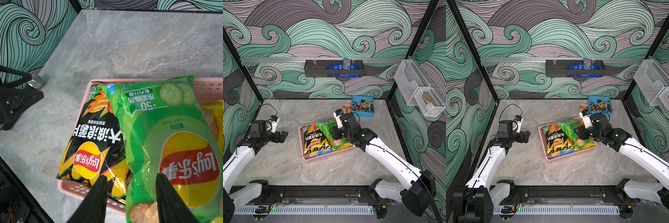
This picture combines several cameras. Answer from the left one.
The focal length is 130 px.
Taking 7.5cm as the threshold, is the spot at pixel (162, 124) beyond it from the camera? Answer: Yes
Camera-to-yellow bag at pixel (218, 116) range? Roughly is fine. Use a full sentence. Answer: The distance between the lens and the yellow bag at pixel (218, 116) is 20cm.
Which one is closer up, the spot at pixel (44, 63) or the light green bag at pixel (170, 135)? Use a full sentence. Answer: The spot at pixel (44, 63) and the light green bag at pixel (170, 135) differ in depth, and the closer of them is the light green bag at pixel (170, 135).
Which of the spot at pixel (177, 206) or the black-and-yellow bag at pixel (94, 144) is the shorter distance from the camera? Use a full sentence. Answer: When the spot at pixel (177, 206) and the black-and-yellow bag at pixel (94, 144) are compared by distance to the camera, the closer is the spot at pixel (177, 206).
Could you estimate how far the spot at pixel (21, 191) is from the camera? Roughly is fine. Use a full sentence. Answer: From the viewpoint of this photo, the spot at pixel (21, 191) is 44cm away.
